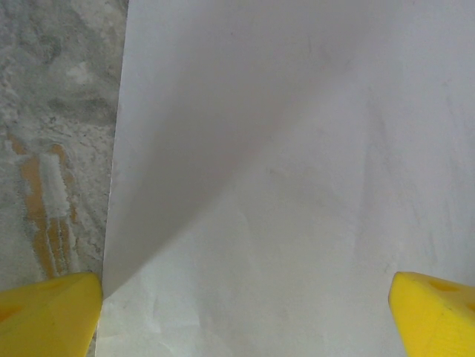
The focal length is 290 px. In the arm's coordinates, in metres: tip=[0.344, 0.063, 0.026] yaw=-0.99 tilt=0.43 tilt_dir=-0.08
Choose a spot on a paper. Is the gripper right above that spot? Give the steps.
Paper: at (282, 171)
Going straight down, the gripper lands at: (235, 271)
Gap right in the image ≈ 0.016 m
Gap up in the image ≈ 0.036 m
Image right, in the arm's axes = (cos(yaw), sin(yaw)) = (cos(-0.99), sin(-0.99)) = (0.549, -0.836)
Image up, in the arm's axes = (-sin(yaw), cos(yaw)) = (0.836, 0.549)
Move = gap right * image right + gap up * image up = 0.016 * (0.549, -0.836) + 0.036 * (0.836, 0.549) = (0.039, 0.006) m
New position = tip + move = (0.344, 0.063) + (0.039, 0.006) = (0.383, 0.069) m
Length of the move = sqrt(0.039^2 + 0.006^2) = 0.039 m
Lined up (within 0.02 m)? 0.039 >= 0.02, so no
